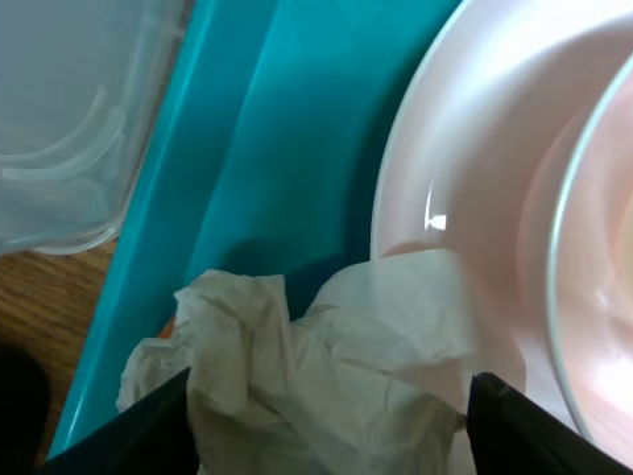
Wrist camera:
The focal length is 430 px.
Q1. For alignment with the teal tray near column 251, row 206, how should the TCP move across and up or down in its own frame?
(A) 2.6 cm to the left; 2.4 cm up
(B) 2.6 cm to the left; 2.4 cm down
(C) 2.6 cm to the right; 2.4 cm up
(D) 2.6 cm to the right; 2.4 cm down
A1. A

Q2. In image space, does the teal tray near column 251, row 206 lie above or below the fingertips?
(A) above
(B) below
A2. A

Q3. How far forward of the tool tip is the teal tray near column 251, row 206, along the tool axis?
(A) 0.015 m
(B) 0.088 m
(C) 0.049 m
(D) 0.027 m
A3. C

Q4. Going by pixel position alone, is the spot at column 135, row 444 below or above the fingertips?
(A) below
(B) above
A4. A

